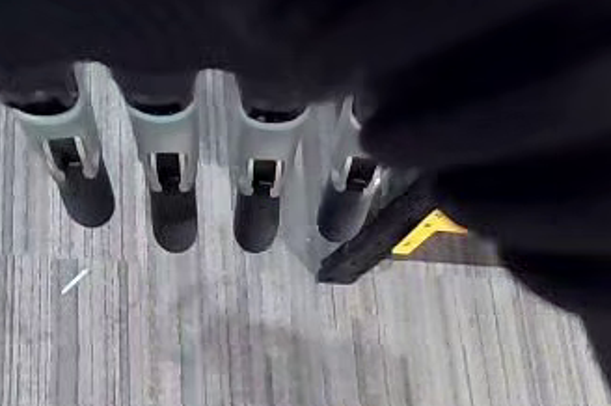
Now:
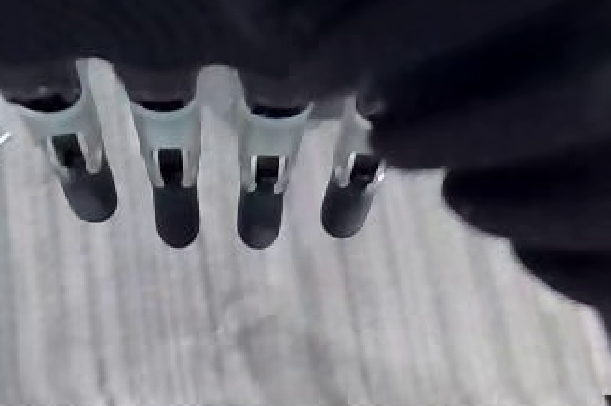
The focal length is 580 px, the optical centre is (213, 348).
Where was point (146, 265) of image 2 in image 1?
out of view
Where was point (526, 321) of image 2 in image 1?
out of view
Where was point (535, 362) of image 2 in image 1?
out of view
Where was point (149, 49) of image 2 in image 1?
on the gripper
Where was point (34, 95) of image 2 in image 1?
on the gripper
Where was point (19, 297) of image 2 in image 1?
out of view
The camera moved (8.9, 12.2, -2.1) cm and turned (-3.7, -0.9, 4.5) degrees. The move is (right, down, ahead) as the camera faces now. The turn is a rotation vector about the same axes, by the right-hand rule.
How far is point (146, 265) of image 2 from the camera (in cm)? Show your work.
Match in image 1: out of view, so can't triangulate
Depth by eye ≈ 64.5 cm
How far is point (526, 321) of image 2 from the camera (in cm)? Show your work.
Match in image 1: out of view, so can't triangulate
Depth by eye ≈ 76.8 cm
